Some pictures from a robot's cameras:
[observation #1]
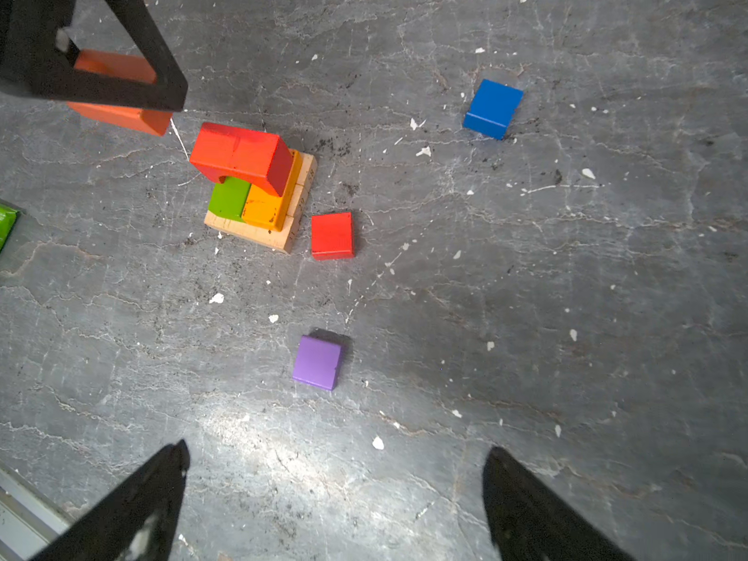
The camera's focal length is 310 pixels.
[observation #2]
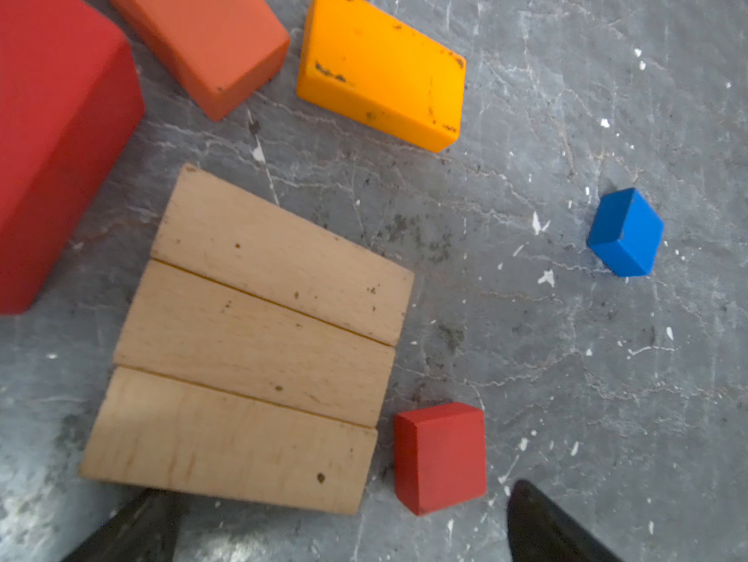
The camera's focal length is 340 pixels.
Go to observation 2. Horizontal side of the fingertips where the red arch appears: left
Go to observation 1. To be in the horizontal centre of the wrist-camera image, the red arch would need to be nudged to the right.
